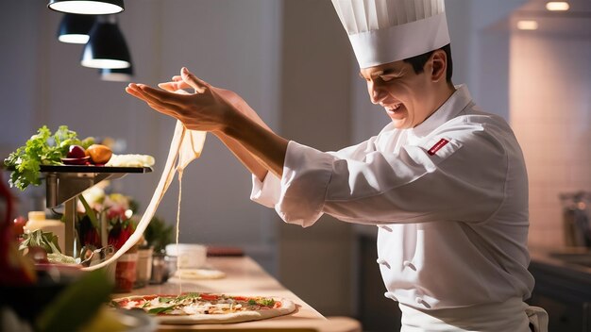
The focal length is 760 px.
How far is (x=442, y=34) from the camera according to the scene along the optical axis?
2.00 metres

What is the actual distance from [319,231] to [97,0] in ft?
12.1

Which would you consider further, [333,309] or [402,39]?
[333,309]

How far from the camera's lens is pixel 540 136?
4.29 metres

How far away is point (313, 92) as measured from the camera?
5906mm

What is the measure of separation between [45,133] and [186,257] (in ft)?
3.51

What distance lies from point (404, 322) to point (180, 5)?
435 centimetres

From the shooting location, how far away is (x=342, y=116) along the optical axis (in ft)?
19.6

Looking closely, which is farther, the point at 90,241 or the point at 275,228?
the point at 275,228

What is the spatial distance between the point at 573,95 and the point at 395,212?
3012mm

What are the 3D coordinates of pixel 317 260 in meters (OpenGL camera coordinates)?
(0.17, -0.74, -5.92)

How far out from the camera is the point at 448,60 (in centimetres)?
200

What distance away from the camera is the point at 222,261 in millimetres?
3693

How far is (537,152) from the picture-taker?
4293 mm

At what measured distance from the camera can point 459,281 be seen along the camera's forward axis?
1.82 metres

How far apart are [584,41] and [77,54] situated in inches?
144

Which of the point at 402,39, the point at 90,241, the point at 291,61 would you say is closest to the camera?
the point at 402,39

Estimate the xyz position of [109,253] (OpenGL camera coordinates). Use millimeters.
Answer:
(-500, -235, -2049)

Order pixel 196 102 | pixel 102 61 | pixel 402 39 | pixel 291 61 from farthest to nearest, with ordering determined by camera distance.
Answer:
pixel 291 61, pixel 102 61, pixel 402 39, pixel 196 102

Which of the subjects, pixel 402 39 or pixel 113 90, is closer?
pixel 402 39

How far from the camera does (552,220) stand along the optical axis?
4.29 metres

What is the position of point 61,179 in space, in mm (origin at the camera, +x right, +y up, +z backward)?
(-674, -40, -2195)

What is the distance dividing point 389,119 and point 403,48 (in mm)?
3058
